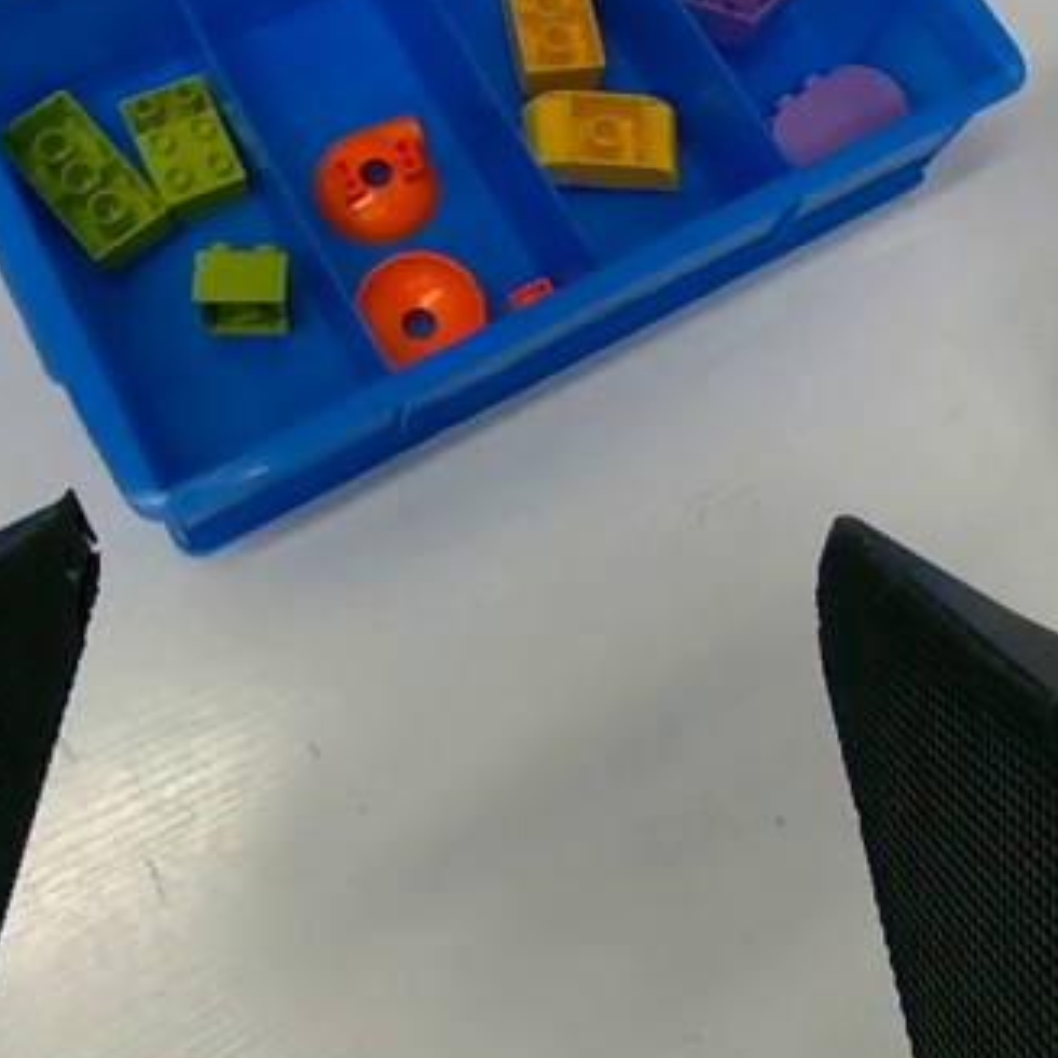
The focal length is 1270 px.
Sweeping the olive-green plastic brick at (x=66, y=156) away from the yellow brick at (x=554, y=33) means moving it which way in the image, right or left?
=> left
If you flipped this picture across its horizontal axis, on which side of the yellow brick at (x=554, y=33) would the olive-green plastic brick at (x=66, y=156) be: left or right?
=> left
